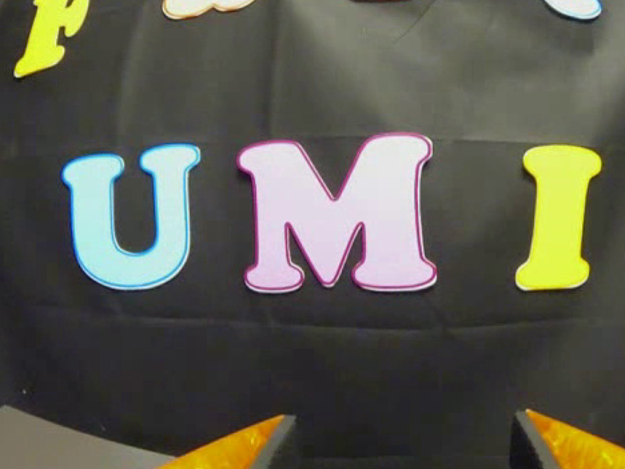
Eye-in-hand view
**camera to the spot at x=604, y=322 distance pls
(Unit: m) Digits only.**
0.658

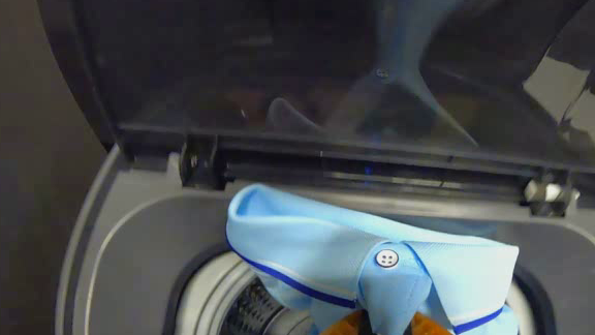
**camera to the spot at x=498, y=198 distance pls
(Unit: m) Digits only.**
0.197

